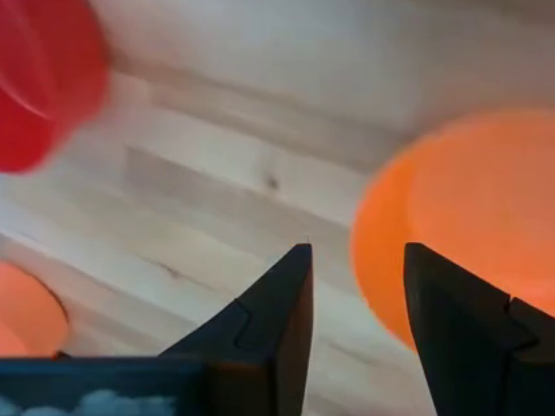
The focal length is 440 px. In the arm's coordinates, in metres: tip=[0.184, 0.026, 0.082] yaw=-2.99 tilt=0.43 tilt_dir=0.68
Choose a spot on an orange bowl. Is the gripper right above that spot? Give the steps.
Orange bowl: at (548, 228)
Spot straight below the gripper: (432, 131)
Gap right in the image ~ 0.052 m
Gap up in the image ~ -0.034 m
Image right, in the arm's axes = (cos(yaw), sin(yaw)) = (cos(-2.99), sin(-2.99)) = (-0.989, -0.151)
Image up, in the arm's axes = (-sin(yaw), cos(yaw)) = (0.151, -0.989)
Move = gap right * image right + gap up * image up = 0.052 * (-0.989, -0.151) + (-0.034) * (0.151, -0.989) = (-0.057, 0.026) m
New position = tip + move = (0.184, 0.026) + (-0.057, 0.026) = (0.127, 0.052) m
Length of the move = sqrt((-0.057)**2 + 0.026**2) = 0.063 m
Lined up (within 0.02 m)? 0.063 >= 0.02, so no
